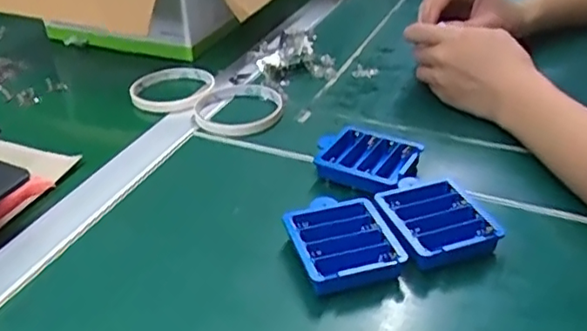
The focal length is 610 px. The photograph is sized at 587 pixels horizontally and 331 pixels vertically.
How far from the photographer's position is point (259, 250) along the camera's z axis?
429 millimetres

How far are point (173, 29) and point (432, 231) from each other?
0.38 meters

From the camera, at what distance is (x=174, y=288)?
0.41m

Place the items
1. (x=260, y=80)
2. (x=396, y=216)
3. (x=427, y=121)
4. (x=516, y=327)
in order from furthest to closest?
(x=260, y=80) → (x=427, y=121) → (x=396, y=216) → (x=516, y=327)

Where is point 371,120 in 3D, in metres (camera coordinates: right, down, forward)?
(0.072, -0.041, 0.564)

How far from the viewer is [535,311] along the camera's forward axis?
36.7 centimetres

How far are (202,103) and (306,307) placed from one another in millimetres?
258

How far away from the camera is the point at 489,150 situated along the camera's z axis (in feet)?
1.66

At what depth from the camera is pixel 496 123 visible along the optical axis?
0.54 meters

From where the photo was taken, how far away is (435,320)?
0.37 m

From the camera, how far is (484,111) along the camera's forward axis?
1.770ft

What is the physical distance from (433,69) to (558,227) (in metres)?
0.19

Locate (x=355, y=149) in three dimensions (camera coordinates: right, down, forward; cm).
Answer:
(5.3, -1.4, 52.1)

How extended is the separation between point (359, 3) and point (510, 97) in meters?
0.42

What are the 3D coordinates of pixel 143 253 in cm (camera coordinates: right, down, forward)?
(-10.6, 6.2, 43.3)

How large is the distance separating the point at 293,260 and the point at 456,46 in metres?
0.26

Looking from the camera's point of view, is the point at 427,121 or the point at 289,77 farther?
the point at 289,77

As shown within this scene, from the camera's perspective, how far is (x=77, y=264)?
0.41 metres

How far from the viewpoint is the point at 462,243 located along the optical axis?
39.4 centimetres

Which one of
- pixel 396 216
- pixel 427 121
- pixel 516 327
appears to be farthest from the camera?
pixel 427 121

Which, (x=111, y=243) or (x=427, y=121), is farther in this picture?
(x=427, y=121)

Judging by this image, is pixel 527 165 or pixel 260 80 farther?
pixel 260 80

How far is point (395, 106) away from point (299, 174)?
0.455 feet
